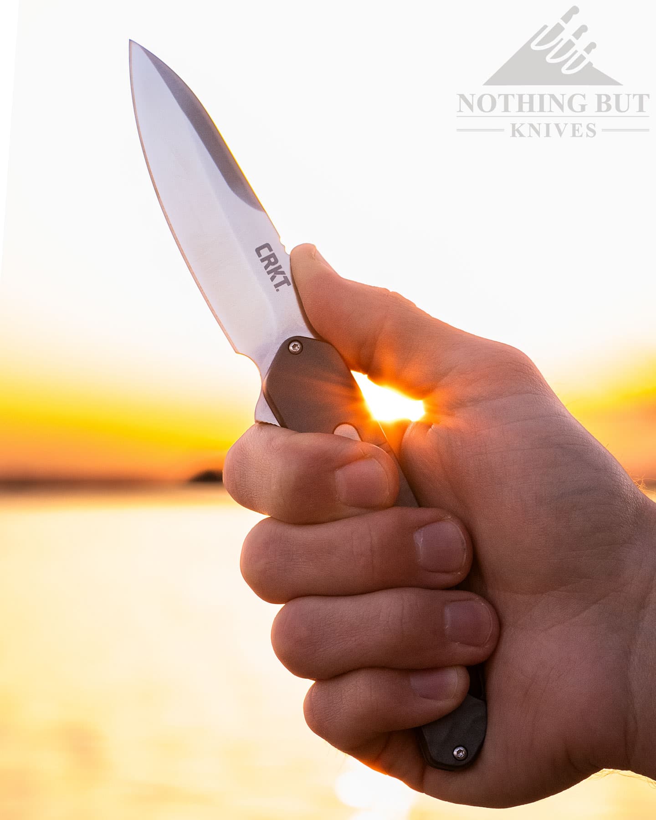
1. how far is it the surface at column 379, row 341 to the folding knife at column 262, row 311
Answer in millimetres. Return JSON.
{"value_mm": 33}
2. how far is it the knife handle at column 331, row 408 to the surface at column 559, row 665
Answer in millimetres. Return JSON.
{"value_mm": 87}
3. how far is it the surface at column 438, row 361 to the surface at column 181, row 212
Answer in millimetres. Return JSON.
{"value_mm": 79}
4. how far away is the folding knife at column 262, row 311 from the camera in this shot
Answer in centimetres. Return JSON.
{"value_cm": 22.6}
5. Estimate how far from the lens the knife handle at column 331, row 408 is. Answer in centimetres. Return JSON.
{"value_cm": 22.1}
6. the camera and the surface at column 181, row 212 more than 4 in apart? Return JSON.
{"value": true}
